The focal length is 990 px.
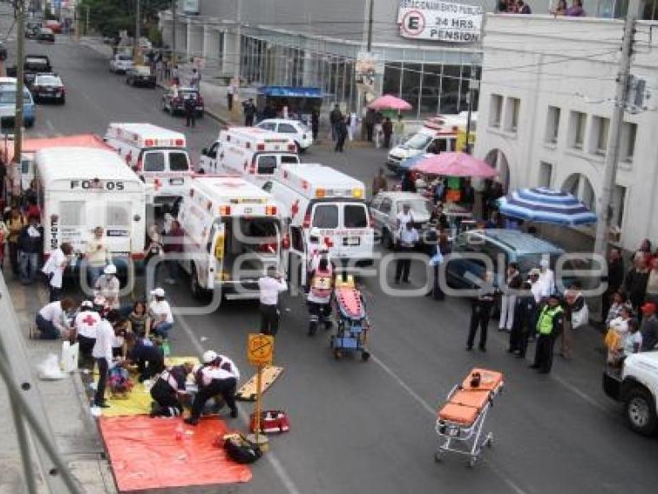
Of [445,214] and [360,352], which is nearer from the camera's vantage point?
[360,352]

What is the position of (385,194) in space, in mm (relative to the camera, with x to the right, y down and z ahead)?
(1549, -1442, 27036)

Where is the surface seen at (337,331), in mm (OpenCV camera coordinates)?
(152, 1465, 17219)

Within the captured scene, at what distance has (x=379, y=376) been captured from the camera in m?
16.4

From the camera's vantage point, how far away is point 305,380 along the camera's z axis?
629 inches

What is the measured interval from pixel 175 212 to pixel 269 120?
1741 cm

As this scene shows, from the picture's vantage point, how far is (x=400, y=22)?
1982 inches

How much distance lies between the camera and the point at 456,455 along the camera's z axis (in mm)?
13451

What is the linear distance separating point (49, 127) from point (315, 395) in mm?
31598

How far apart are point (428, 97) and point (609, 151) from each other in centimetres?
3121

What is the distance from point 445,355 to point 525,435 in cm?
362

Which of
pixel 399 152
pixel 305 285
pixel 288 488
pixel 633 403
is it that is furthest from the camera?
pixel 399 152

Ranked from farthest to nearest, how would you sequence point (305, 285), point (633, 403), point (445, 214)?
point (445, 214), point (305, 285), point (633, 403)

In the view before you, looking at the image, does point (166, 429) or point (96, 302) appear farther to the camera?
point (96, 302)

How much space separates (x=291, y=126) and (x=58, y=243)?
23.2 m

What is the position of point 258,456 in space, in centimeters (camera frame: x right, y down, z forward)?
(-92, 272, 1283)

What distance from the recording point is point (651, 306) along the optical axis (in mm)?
16970

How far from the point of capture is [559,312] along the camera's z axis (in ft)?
55.4

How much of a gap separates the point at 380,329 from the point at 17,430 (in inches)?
657

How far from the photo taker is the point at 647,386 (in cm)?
1445

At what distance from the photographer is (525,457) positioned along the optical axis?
1358 centimetres

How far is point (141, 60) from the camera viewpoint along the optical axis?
242 feet

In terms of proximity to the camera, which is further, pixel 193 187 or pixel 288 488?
pixel 193 187
